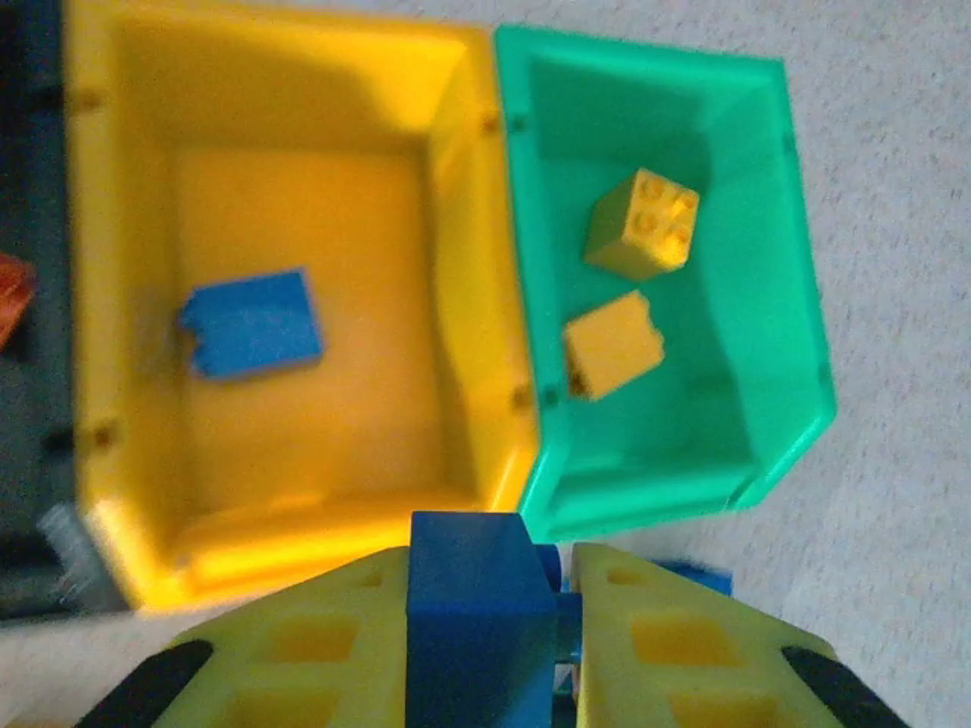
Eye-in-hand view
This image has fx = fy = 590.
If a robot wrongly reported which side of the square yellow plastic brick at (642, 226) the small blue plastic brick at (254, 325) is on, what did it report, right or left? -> right
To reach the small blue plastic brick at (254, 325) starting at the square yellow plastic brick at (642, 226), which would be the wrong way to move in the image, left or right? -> right
